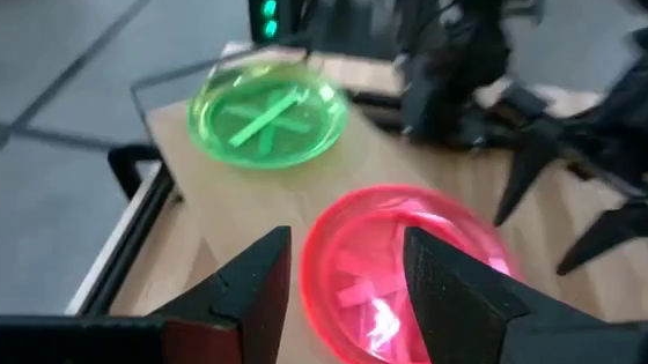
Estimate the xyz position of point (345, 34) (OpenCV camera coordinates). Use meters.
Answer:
(0.115, -0.807, 2.029)

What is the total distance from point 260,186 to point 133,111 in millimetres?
1702

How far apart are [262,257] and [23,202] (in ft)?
5.813

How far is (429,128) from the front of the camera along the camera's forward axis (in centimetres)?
56.9

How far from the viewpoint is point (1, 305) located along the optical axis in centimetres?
118.1

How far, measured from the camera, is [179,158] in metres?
0.341

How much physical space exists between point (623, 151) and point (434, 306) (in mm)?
274

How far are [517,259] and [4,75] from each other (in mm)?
2454

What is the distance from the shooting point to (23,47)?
2035 mm

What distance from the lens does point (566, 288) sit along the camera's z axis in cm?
44.4

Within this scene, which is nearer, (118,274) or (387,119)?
(118,274)

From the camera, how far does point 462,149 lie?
0.574 m

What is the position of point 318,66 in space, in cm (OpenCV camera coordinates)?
(-1.0, -21.0, 67.6)

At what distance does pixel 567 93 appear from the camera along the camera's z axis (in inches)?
26.30

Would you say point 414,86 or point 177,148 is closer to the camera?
point 177,148

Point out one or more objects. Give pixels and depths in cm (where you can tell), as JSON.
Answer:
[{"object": "green plate", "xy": [267, 116], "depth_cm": 37.2}, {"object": "pink-red plate", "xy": [403, 270]}]

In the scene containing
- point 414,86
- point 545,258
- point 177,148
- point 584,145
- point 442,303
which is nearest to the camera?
point 442,303

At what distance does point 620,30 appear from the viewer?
2.331 meters
